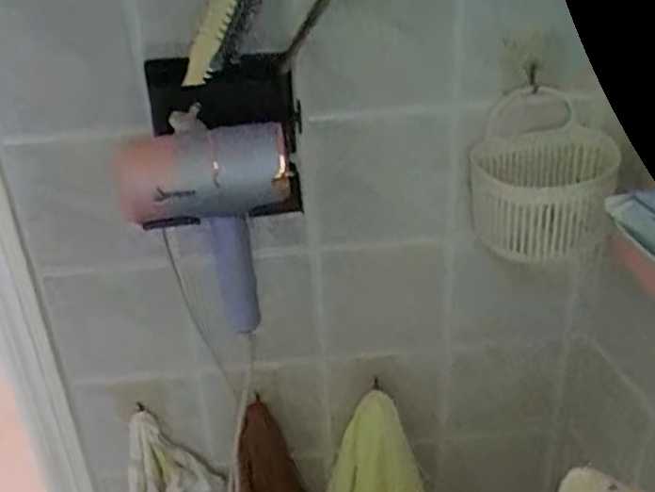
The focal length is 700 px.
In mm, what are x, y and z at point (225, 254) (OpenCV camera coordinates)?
(-97, 8, 661)

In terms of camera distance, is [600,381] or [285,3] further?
[600,381]

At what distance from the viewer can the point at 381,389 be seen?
2.818 feet

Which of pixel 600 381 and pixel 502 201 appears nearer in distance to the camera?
pixel 502 201

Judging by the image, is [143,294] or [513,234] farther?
[143,294]

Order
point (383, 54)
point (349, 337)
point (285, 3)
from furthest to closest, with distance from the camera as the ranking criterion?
point (349, 337)
point (383, 54)
point (285, 3)

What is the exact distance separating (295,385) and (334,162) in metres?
0.28

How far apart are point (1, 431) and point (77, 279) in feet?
3.64

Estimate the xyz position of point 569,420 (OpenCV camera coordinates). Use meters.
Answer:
(0.310, 0.223, 0.896)

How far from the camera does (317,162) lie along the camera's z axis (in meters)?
0.72

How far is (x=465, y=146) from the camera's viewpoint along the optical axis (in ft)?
2.41

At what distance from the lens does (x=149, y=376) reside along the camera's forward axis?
822 millimetres

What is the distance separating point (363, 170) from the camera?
74.5 cm

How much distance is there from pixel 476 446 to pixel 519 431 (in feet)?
0.19

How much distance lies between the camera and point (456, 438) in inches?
35.84

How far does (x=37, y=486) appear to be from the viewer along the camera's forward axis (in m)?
1.61

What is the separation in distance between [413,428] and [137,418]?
1.129 feet

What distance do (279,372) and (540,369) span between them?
1.082ft

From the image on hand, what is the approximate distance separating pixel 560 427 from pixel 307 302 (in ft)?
1.23

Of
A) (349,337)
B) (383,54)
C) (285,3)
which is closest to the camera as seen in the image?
(285,3)

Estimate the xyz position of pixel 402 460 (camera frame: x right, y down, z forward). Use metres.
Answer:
(0.093, 0.266, 0.870)

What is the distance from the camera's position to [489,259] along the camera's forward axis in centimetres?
81.2

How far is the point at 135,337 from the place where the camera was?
0.78m
